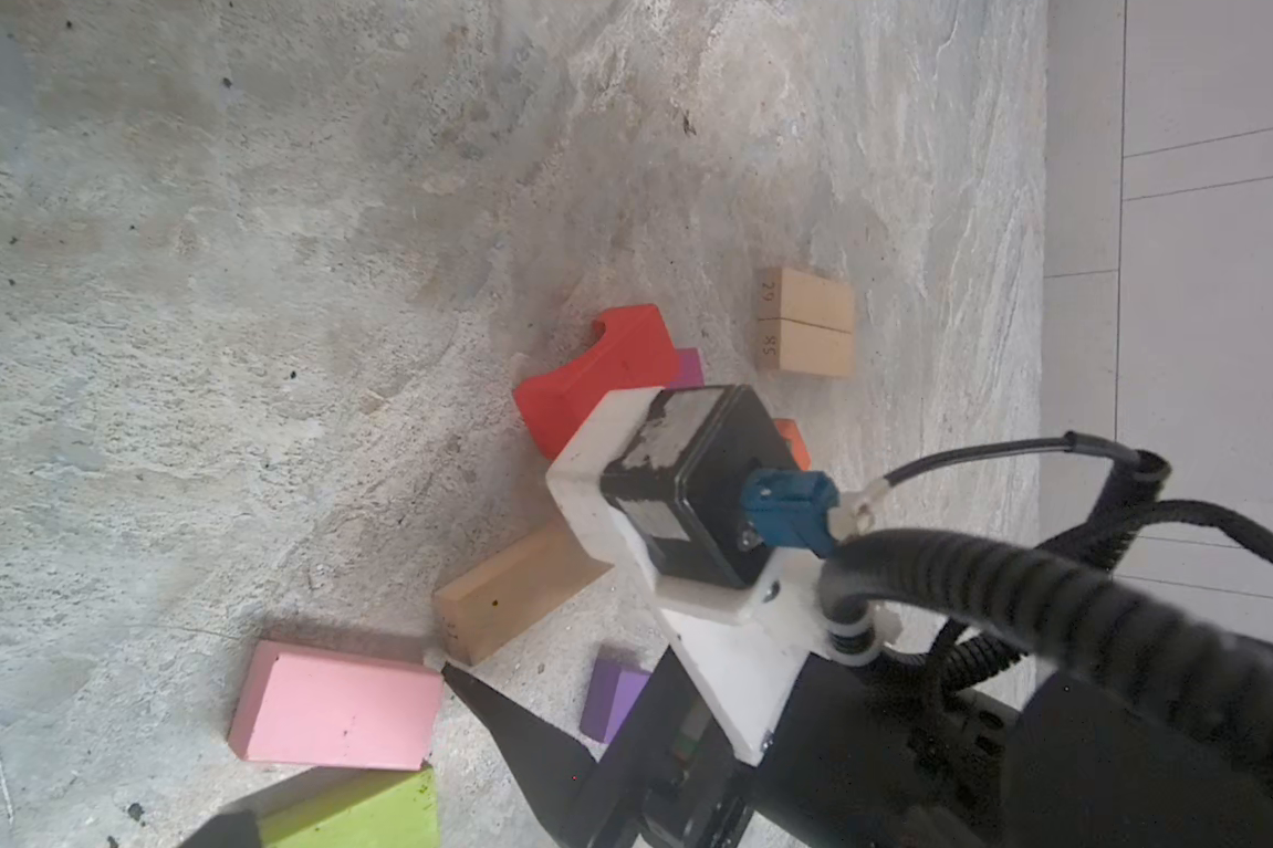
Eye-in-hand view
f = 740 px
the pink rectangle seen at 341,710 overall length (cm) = 6
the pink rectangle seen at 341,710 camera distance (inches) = 9
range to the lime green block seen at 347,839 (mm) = 229
